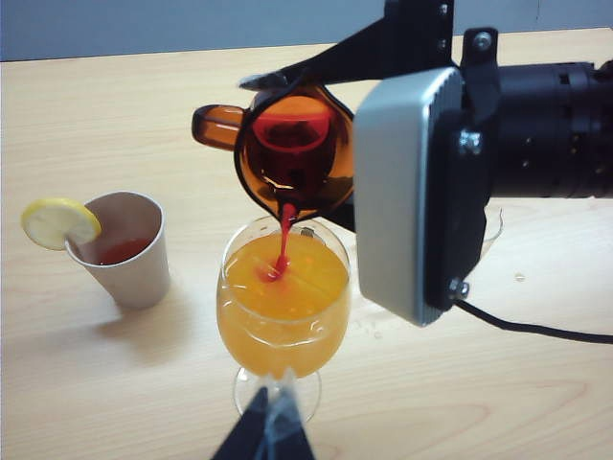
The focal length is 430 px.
Direction to move the gripper sideways, away from the beige paper cup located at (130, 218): right.
Keeping the gripper fixed, to line up with it the lemon slice would have to be pushed in this view to the right.
